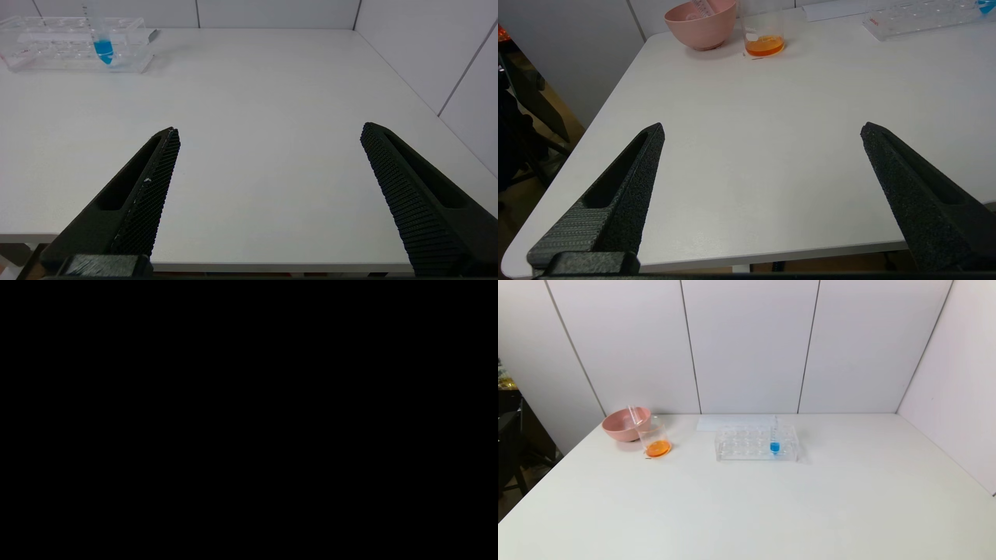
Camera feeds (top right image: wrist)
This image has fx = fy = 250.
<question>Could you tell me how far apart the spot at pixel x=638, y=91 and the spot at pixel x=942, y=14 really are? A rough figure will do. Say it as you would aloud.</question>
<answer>Fifty-five centimetres</answer>
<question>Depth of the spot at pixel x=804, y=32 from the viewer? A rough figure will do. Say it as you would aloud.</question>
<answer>Forty-nine centimetres</answer>
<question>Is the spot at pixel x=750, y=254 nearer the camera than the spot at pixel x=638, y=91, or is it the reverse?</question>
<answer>The spot at pixel x=750, y=254</answer>
